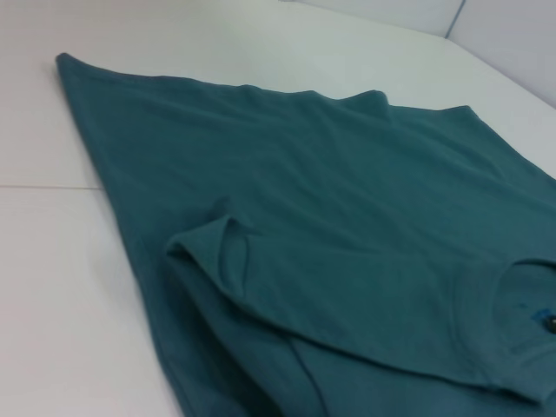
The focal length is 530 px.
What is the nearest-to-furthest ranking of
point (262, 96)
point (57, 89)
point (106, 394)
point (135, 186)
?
point (106, 394), point (135, 186), point (57, 89), point (262, 96)

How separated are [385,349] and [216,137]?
225 millimetres

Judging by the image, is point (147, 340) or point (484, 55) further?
point (484, 55)

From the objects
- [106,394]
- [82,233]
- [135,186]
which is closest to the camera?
[106,394]

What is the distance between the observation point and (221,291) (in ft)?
0.935

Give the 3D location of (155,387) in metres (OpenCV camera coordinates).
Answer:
(-0.052, 0.078, 0.236)

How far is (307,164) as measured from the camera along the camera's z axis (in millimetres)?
432

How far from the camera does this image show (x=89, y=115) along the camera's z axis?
1.319 ft

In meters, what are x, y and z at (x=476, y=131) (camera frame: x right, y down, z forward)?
(0.255, -0.101, 0.666)

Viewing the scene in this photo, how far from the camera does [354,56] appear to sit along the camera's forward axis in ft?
2.586

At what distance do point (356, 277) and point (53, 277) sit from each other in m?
0.178

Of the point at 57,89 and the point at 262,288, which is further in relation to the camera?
the point at 57,89

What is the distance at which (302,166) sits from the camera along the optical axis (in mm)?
430

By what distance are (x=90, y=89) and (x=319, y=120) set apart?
8.69 inches

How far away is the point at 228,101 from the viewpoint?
1.623 ft

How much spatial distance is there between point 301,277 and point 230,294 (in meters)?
0.053

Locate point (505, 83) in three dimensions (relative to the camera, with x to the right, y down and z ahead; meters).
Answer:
(0.422, -0.234, 0.969)

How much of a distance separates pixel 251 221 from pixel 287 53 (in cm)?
41.0

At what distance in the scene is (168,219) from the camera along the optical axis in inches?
12.91

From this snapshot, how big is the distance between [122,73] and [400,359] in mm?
351

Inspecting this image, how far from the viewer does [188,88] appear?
49.4 centimetres

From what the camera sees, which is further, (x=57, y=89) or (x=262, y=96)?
(x=262, y=96)

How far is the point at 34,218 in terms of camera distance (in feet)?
0.976
